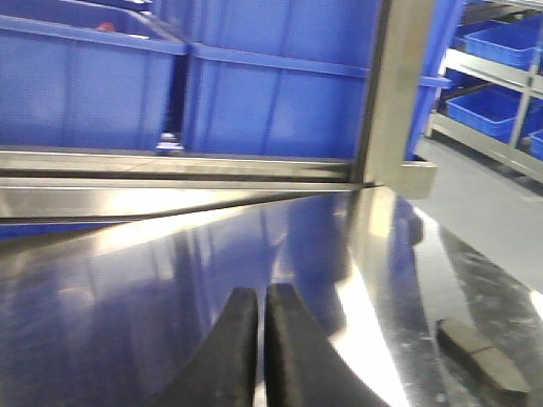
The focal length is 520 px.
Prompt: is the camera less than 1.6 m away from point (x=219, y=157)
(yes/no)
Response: Yes.

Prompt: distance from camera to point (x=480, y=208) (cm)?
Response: Close to 274.4 cm.

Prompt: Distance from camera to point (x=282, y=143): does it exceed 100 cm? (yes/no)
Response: No.

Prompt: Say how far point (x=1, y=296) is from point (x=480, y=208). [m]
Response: About 2.606 m.

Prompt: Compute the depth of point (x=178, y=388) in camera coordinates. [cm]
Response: It's roughly 7.8 cm from the lens.

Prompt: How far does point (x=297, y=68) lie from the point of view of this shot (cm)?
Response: About 77.4 cm.

